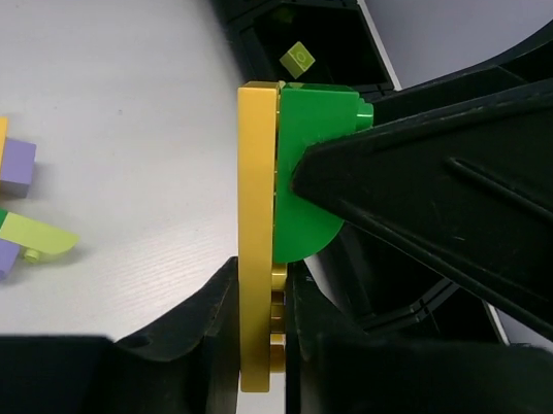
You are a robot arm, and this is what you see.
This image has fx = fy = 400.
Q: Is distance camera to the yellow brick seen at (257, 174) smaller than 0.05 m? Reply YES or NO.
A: NO
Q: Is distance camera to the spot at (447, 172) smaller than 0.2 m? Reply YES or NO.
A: YES
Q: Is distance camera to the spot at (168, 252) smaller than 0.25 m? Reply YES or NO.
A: NO
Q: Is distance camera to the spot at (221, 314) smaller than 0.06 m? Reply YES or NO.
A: NO
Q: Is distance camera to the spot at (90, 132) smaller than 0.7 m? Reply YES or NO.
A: YES
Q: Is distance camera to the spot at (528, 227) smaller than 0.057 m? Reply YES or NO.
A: NO
